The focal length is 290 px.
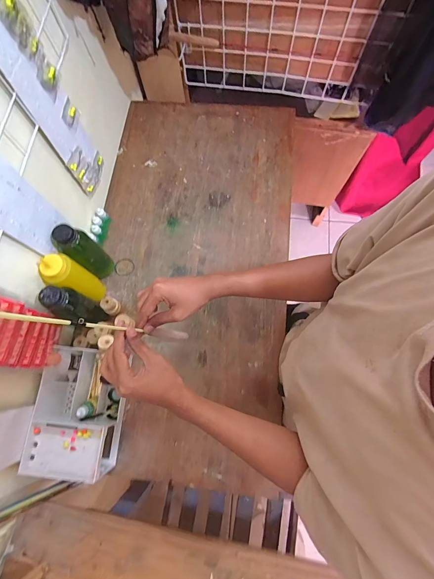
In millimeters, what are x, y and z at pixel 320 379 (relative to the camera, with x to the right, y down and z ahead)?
(125, 108, 351)

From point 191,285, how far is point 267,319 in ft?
0.942

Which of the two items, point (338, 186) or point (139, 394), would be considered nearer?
point (139, 394)

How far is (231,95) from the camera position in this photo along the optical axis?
2.998 feet

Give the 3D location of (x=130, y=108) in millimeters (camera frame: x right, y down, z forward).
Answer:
(-260, -542, 872)

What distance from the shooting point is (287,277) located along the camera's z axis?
0.448 m

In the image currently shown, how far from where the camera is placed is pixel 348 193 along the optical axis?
1.652 m

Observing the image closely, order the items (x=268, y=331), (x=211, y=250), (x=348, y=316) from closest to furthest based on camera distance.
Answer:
(x=348, y=316), (x=268, y=331), (x=211, y=250)

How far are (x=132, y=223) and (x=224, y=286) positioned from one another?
1.394 feet

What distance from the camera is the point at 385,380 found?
0.247 m

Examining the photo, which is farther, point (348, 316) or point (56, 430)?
point (56, 430)

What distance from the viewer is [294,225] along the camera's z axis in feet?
5.190

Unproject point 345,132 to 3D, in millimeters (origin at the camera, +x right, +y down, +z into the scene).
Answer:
(425, -520, 962)

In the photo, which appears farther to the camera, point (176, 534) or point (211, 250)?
point (211, 250)

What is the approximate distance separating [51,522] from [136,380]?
372mm

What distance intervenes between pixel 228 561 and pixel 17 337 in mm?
508

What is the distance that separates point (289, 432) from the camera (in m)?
0.414

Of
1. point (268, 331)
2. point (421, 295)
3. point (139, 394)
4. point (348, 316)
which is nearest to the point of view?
point (421, 295)

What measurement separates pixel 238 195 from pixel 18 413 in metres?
0.675

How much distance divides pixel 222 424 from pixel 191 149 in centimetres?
72.2

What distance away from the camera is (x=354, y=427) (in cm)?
27.2

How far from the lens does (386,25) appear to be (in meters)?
0.676

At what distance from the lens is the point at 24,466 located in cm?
52.6
